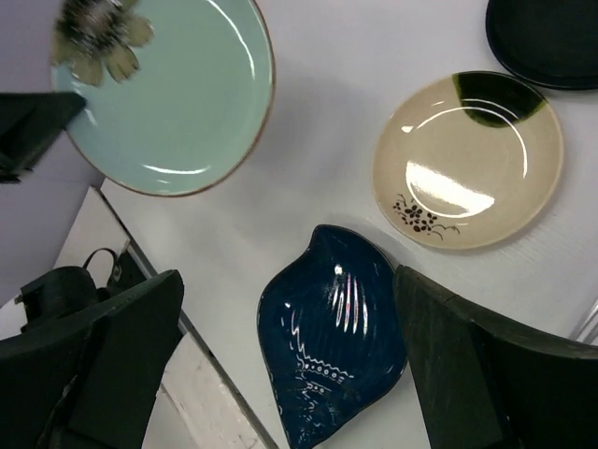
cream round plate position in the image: (467, 159)
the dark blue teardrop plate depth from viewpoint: 33.8 centimetres
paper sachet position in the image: no paper sachet in this image
